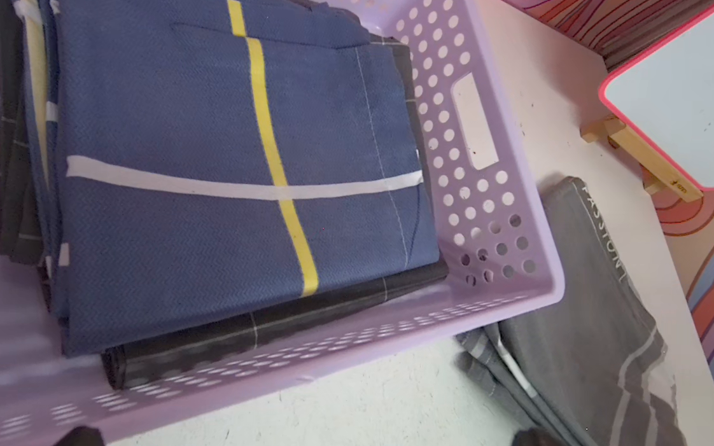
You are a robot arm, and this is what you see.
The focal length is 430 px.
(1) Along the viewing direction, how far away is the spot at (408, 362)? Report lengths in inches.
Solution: 11.9
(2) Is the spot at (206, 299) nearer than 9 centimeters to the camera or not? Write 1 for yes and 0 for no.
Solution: 0
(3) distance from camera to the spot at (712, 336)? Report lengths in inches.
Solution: 26.3
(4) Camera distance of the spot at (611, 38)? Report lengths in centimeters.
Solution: 74.3
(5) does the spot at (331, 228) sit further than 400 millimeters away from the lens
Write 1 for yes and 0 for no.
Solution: 0
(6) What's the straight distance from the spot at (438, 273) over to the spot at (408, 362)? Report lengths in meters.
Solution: 0.062
